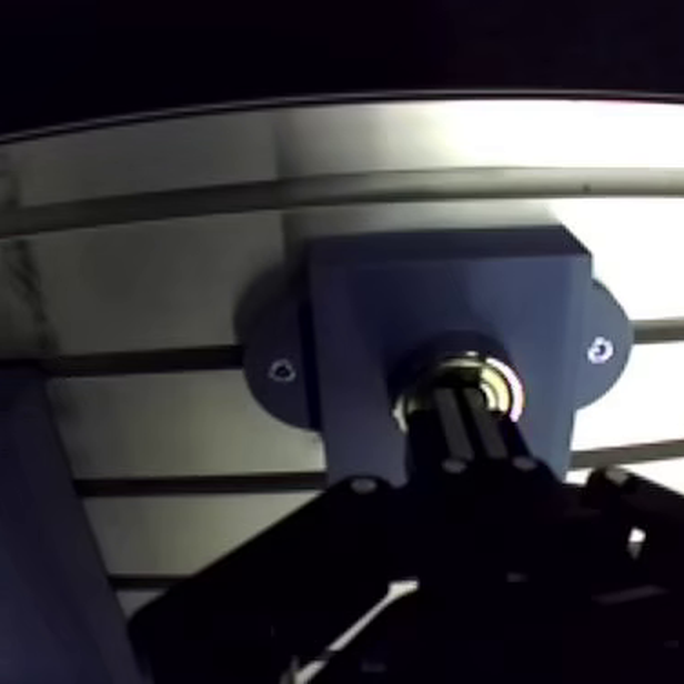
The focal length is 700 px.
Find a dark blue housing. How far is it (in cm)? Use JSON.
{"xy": [366, 310], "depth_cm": 17.9}
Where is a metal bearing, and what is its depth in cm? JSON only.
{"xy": [462, 377], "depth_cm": 17.9}
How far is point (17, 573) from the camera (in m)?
0.253
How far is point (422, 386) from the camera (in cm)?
18.0
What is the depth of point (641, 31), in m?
0.169
